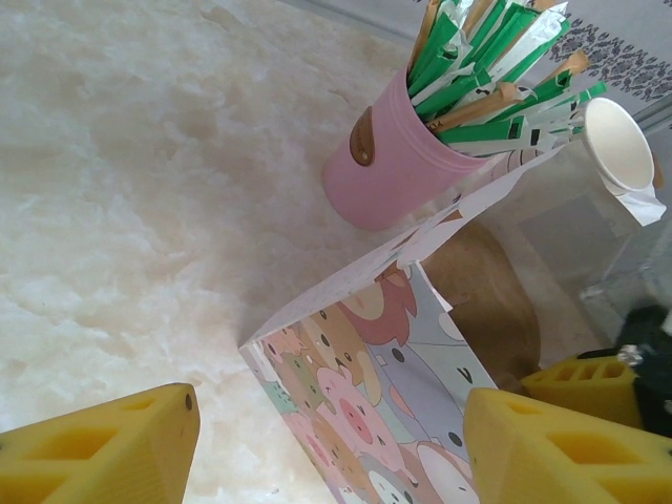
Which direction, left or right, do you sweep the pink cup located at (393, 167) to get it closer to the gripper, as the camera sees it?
left
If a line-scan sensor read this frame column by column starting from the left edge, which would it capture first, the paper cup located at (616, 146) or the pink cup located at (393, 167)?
the pink cup
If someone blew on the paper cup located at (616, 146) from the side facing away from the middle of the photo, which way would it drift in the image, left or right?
left
